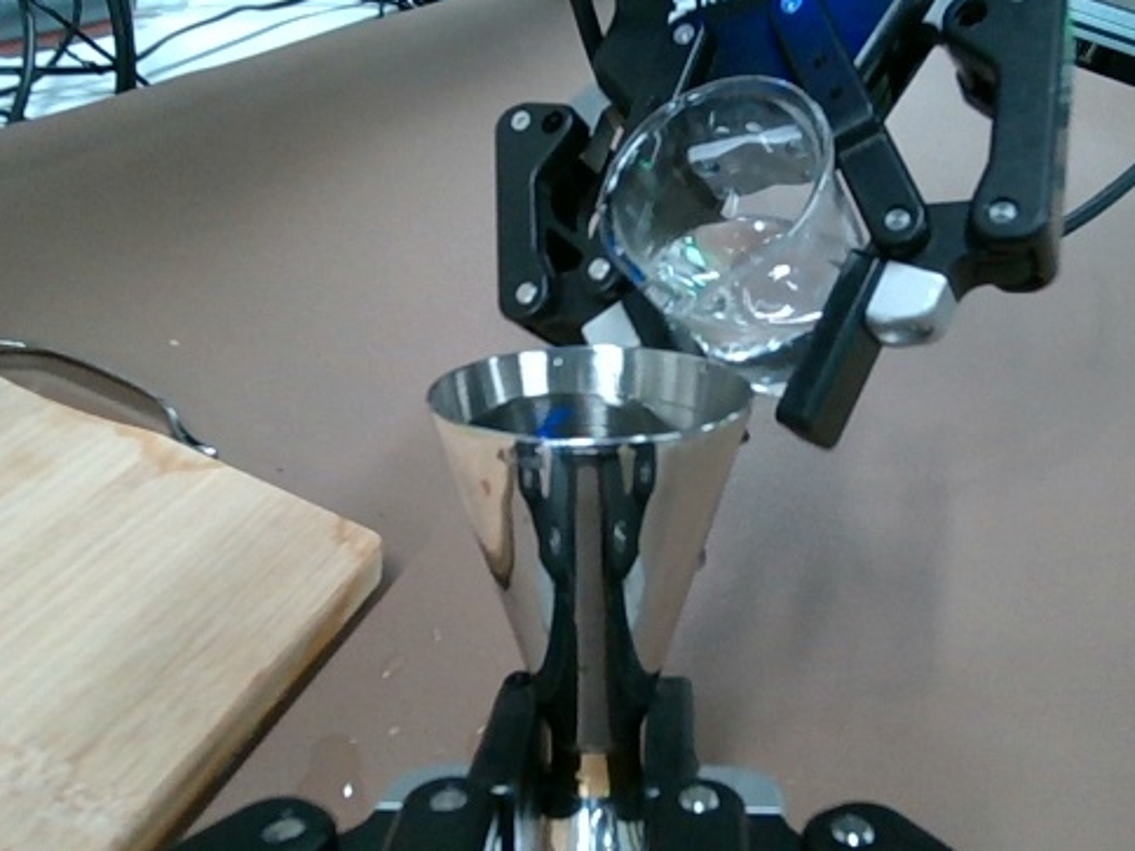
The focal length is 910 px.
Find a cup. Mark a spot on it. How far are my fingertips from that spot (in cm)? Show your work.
Where the fingertips would meet: pixel (596, 730), depth ≈ 16.4 cm
Cup: pixel (721, 237), depth ≈ 20.5 cm
Ahead = object depth − fingertip depth = 20.5 − 16.4 = 4.1 cm
Right of the fingertips ≈ 2.6 cm
Down from the fingertips ≈ -9.6 cm
Straight-line distance = √(ahead² + right² + down²) = √(4.1² + 2.6² + (-9.6)²) = 10.8 cm
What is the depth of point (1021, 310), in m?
0.511
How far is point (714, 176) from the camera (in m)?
0.207
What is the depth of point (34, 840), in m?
0.179
